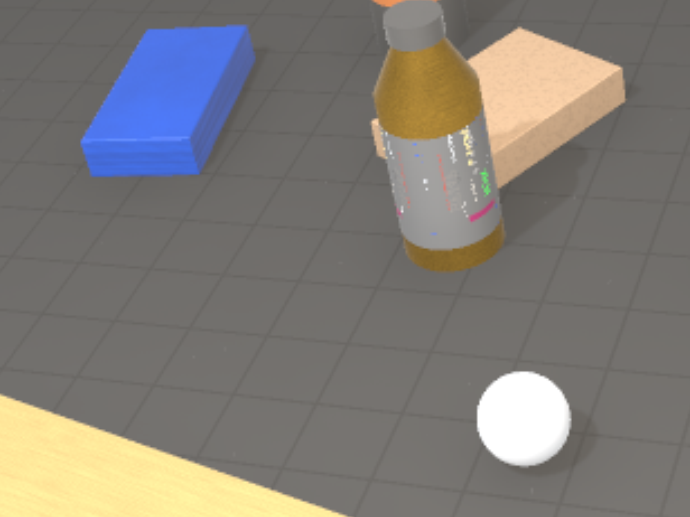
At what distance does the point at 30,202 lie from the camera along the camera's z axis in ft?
3.594

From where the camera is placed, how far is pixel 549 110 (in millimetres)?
1025

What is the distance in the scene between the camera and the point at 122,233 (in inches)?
41.37

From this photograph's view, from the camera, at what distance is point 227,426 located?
900 millimetres

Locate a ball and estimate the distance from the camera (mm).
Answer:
[523, 419], 812 mm

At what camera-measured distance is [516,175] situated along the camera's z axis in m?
1.022

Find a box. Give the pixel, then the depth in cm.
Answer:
[169,101], 110.5 cm
